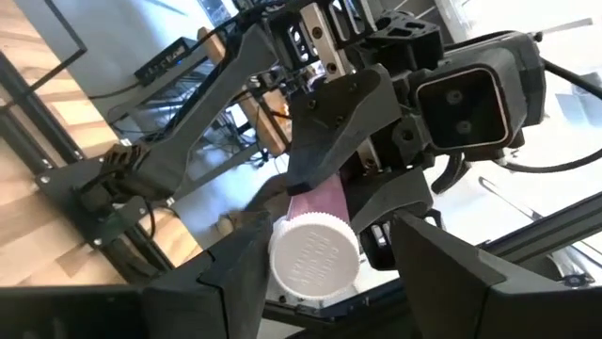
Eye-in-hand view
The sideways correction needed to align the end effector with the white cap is 0.7 cm to the left.
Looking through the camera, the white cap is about 8.6 cm away.
